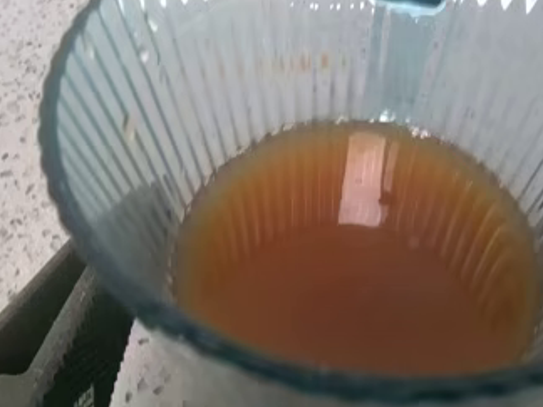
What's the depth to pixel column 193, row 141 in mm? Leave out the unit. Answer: 116
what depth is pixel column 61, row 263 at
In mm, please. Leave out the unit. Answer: 96
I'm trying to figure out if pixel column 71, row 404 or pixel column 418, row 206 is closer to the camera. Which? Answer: pixel column 71, row 404
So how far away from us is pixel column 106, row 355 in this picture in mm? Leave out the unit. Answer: 96
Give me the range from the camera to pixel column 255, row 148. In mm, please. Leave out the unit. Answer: 127
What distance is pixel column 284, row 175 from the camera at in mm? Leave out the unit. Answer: 125
